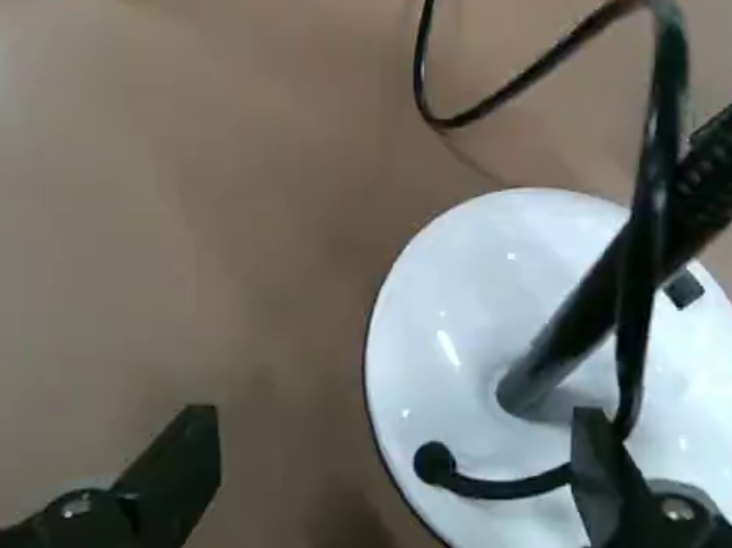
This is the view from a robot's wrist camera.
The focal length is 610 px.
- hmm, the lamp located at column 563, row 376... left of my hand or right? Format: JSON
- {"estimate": "right"}
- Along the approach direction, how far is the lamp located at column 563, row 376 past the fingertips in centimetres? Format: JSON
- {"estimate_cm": 0.6}
